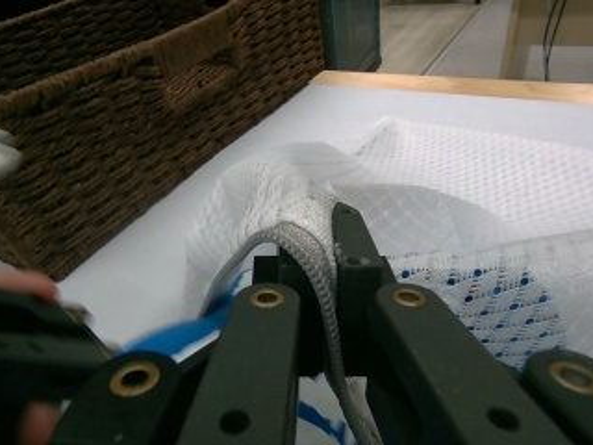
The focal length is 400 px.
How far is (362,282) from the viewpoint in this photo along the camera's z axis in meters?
0.081

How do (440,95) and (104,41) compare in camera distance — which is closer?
(440,95)

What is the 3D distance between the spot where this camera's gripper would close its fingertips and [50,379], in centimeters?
8.9

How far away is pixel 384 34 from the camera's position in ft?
8.026

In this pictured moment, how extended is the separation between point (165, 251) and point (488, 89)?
33.3cm

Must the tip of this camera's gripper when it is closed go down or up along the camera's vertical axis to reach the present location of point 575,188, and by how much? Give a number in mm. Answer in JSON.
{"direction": "up", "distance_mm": 30}

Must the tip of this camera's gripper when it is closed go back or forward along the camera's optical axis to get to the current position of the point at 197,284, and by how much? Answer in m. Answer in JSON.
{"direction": "forward", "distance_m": 0.129}

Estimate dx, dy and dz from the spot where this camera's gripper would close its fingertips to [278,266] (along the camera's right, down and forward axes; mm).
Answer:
(-11, 1, -21)

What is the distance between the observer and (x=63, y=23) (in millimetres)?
457

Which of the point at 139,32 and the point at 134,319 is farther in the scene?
the point at 139,32

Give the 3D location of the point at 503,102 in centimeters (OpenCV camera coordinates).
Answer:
(18.2, -10.5, 35.6)

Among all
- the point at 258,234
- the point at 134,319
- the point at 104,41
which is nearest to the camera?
the point at 258,234

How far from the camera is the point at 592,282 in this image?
0.592ft

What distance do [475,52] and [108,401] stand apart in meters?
2.292

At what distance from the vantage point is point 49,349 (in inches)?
4.72

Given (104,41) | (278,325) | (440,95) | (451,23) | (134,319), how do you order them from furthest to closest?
(451,23)
(104,41)
(440,95)
(134,319)
(278,325)

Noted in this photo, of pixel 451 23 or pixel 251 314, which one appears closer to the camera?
pixel 251 314

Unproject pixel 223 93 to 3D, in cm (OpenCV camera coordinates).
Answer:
(-6.6, -11.5, 35.9)

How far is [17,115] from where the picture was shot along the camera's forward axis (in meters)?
0.225

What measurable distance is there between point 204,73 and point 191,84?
0.73 inches

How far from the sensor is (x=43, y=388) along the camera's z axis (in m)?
0.117

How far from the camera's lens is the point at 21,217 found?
9.64 inches

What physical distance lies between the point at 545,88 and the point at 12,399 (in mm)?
444

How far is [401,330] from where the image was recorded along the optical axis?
0.064m

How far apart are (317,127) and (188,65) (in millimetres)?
128

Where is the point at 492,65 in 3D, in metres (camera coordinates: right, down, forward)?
(0.888, -0.712, 1.832)

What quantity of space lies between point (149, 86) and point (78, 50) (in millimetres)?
268
